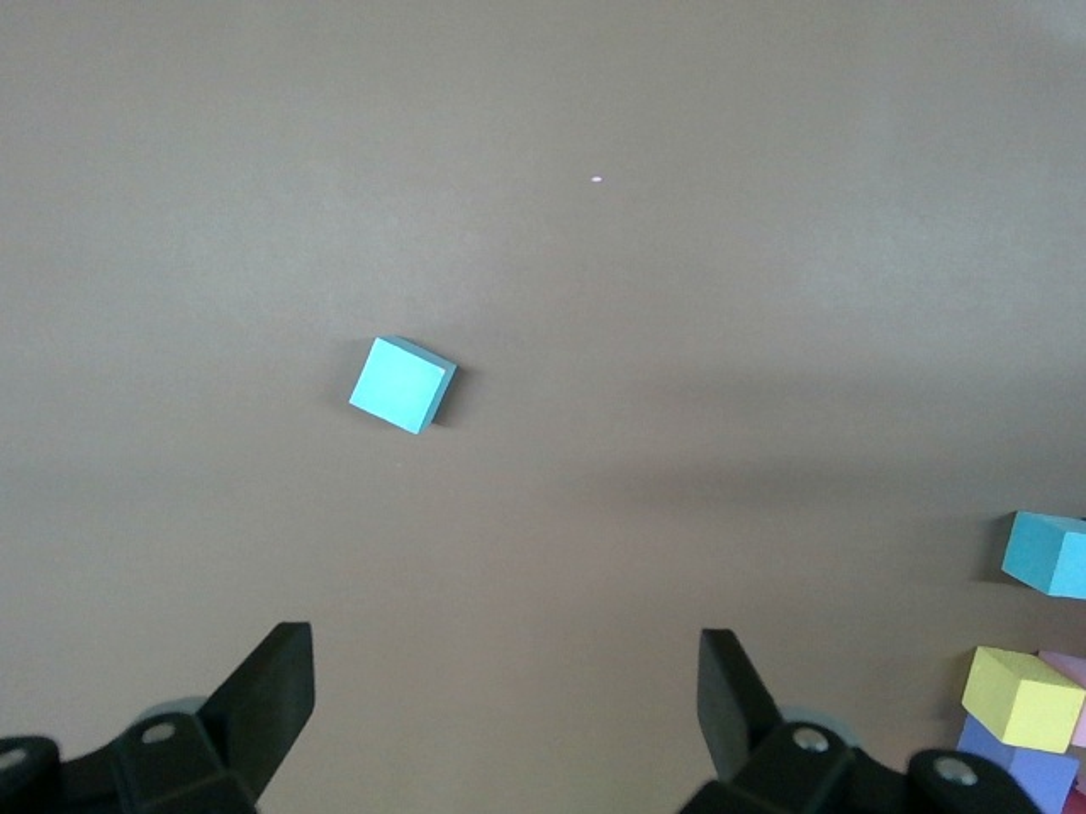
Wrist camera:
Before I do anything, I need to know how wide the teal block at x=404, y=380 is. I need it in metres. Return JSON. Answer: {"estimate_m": 0.067}
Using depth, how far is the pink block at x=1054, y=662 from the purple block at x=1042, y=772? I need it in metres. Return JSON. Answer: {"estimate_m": 0.098}
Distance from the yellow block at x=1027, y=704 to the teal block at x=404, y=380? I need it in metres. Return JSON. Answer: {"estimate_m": 0.608}
